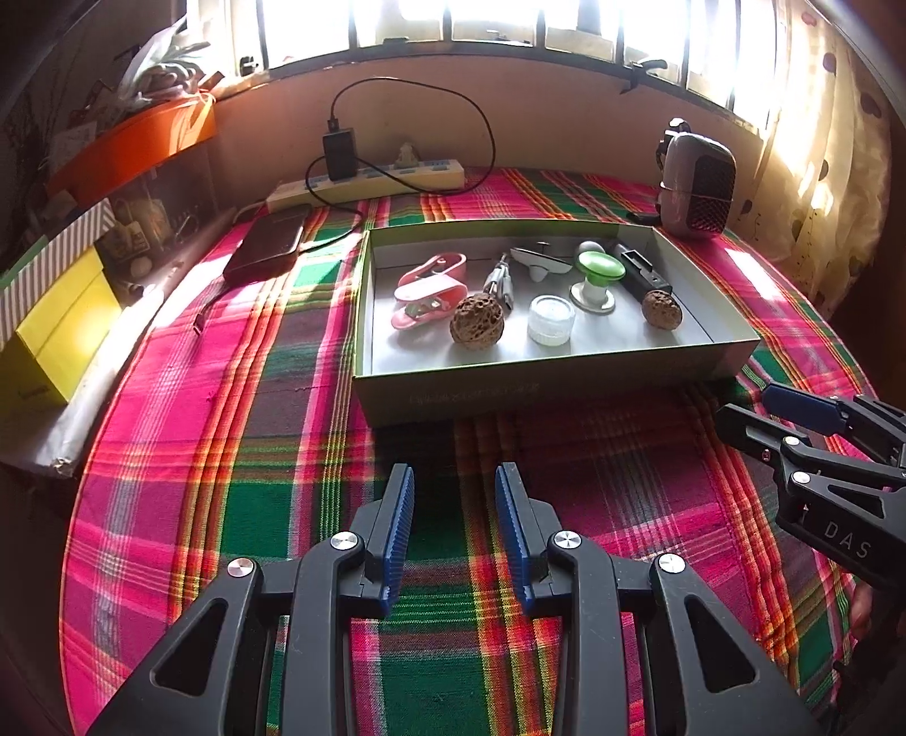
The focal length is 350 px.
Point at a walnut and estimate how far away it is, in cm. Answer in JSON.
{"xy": [476, 325], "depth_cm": 17.7}
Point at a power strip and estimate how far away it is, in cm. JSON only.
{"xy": [432, 175], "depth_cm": 37.2}
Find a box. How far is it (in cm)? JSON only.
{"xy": [413, 374], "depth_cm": 13.8}
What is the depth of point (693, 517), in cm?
12.7
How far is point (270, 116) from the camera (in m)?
0.360
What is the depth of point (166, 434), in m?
0.158
